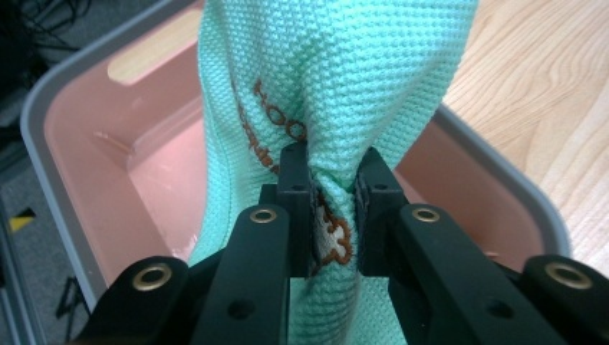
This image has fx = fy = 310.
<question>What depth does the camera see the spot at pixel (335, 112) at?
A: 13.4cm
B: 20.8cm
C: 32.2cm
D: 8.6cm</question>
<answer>D</answer>
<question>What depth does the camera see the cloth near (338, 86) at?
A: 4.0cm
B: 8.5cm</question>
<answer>B</answer>
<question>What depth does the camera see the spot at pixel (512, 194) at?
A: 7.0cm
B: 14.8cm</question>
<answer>B</answer>
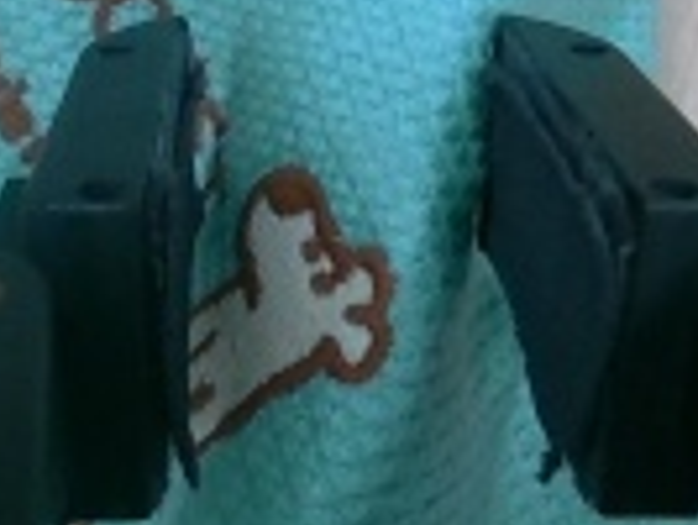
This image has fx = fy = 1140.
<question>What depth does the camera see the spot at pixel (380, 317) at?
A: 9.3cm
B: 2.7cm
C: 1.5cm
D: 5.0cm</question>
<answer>A</answer>
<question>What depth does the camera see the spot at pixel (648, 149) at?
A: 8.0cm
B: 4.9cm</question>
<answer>A</answer>
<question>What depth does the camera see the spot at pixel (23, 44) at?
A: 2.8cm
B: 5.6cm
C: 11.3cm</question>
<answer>C</answer>
